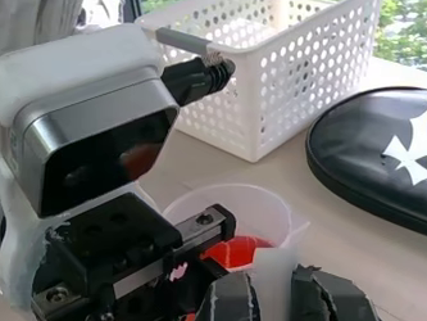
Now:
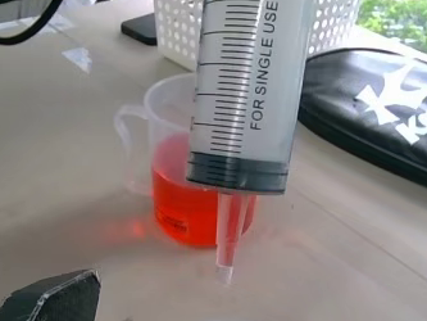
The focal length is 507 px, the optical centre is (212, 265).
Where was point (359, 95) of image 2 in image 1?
[387, 150]
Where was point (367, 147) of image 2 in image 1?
[404, 213]
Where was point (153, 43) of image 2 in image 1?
hidden
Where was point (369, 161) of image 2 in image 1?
[408, 226]
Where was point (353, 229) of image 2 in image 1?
[402, 320]
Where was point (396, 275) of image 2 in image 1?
out of view
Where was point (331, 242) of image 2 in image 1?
out of view
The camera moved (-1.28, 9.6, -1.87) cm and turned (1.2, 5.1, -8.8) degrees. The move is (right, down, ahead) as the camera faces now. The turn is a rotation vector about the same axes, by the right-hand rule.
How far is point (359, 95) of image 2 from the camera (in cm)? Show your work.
Same point in image 1: (387, 150)
Lens distortion: small
Corrected for the turn = (387, 150) rotated by (-1.2, -5.1, 8.8) degrees = (352, 188)
Parallax in y = 188 - 95 = 93 px
Pixels from centre = 188 - 265 = -77 px
Depth = (focal length * move down - pixels from centre * move ahead) / parallax = (507 * 9.6 - (-77) * (-1.87)) / 93 = (4867.2 - 143.99) / 93 = 4723.21 / 93 = 50.8 cm
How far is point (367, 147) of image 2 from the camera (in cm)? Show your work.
Same point in image 1: (404, 213)
Lens distortion: small
Corrected for the turn = (404, 213) rotated by (-1.2, -5.1, 8.8) degrees = (359, 251)
Parallax in y = 251 - 147 = 104 px
Pixels from centre = 251 - 265 = -14 px
Depth = (focal length * move down - pixels from centre * move ahead) / parallax = (507 * 9.6 - (-14) * (-1.87)) / 104 = (4867.2 - 26.18) / 104 = 4841.02 / 104 = 46.5 cm
